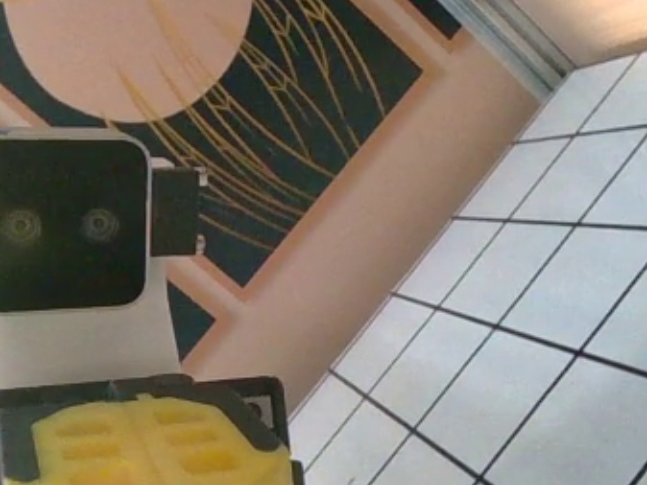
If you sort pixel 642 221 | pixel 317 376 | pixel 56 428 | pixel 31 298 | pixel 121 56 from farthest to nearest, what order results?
pixel 317 376 > pixel 121 56 > pixel 642 221 > pixel 31 298 > pixel 56 428

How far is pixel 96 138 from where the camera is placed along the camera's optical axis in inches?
6.86

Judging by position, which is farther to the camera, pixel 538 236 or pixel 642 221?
pixel 538 236

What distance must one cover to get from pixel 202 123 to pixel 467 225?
0.28 meters

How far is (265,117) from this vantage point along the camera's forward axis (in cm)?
80.1

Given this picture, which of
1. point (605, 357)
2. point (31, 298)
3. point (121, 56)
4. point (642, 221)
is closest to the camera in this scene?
point (31, 298)

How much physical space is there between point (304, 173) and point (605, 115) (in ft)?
0.96

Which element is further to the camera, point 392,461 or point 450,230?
point 450,230

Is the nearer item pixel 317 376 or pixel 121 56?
pixel 121 56

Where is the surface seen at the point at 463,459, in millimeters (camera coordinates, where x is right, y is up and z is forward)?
(90, -142, 508)

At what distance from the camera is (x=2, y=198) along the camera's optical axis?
6.55 inches

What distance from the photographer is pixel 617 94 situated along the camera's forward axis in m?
0.71

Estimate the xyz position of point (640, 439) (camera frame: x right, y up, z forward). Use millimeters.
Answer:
(161, -102, 410)

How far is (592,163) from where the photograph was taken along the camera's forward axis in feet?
2.15

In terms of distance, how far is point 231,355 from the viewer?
0.80 meters

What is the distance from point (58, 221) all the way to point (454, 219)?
2.141 feet

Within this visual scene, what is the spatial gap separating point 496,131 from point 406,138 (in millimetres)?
105

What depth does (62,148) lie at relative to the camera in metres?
0.17

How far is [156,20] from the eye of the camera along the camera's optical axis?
763mm

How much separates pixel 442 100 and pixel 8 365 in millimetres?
733

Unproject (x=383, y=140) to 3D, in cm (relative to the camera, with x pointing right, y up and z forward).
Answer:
(6.2, 10.9, 83.6)

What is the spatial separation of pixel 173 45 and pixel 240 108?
9.4 cm

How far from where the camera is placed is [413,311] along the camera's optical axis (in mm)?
720
